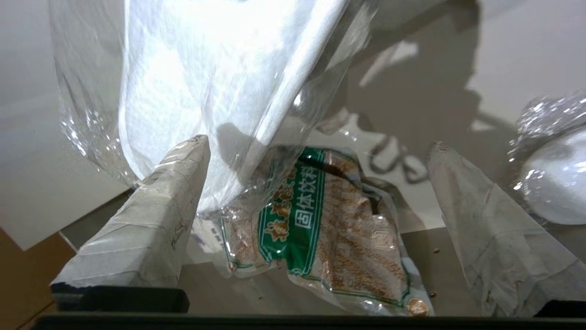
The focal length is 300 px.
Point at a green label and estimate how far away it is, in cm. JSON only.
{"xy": [290, 218], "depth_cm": 32.7}
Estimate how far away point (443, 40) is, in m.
0.285
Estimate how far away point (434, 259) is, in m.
0.343
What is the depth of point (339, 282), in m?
0.316
